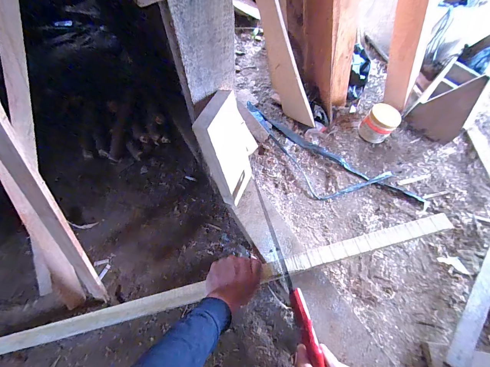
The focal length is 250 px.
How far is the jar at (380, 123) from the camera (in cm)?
84.8
